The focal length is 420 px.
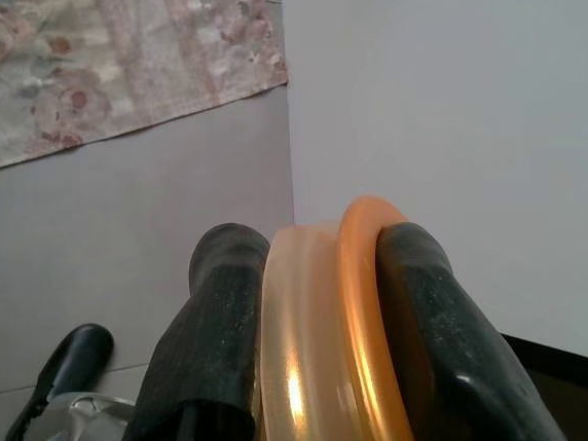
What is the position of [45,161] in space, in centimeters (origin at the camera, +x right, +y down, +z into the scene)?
(-35.0, -8.3, 57.9)

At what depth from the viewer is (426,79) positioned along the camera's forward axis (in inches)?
17.24

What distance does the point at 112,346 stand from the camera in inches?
24.28

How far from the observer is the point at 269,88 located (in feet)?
2.343

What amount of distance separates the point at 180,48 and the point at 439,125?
431mm

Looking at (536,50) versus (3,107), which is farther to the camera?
(3,107)

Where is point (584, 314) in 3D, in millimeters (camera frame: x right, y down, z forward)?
(221, 71, 313)

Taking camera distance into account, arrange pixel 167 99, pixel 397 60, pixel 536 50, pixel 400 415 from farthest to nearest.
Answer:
pixel 167 99 > pixel 397 60 > pixel 536 50 > pixel 400 415

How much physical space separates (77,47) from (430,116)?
0.498 m

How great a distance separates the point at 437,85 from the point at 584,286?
0.231 meters

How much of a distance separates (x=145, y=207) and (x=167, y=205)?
3.3cm

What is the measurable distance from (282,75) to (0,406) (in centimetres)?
65.9

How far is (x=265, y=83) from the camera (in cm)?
70.9

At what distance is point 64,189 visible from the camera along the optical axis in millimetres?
589

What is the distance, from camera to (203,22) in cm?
66.2

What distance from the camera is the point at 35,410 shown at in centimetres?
55.5

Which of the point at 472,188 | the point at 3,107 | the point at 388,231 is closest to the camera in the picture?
the point at 388,231

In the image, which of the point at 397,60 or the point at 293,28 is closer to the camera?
the point at 397,60

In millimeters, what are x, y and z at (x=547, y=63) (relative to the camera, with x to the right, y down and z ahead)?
(198, -123, 325)

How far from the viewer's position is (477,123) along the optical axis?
0.386 m

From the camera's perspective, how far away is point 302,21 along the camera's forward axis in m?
0.659

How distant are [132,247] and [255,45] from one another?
15.29 inches

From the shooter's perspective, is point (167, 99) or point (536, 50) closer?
point (536, 50)
